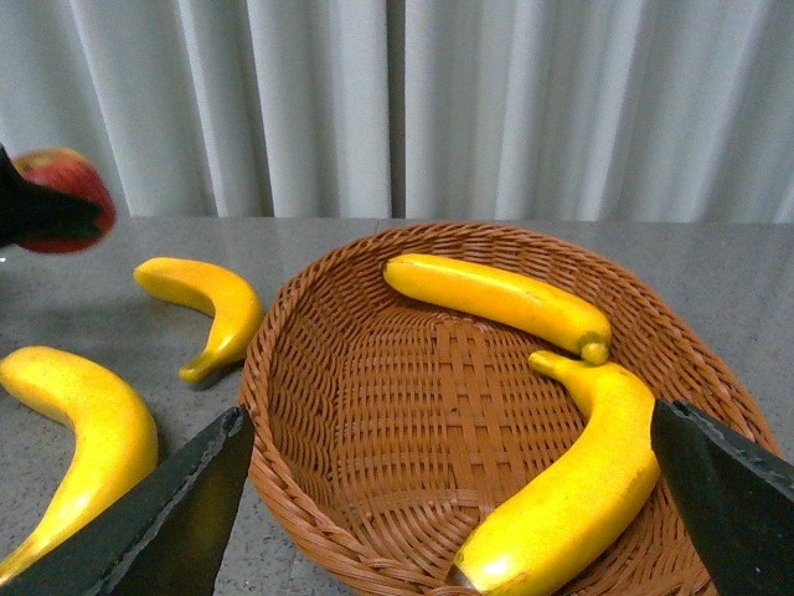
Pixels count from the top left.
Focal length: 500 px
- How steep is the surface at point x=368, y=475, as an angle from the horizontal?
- 2 deg
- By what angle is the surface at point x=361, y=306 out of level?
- 60 deg
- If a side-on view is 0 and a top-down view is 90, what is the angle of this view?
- 30 deg
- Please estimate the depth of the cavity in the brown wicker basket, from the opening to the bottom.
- 2.3 inches
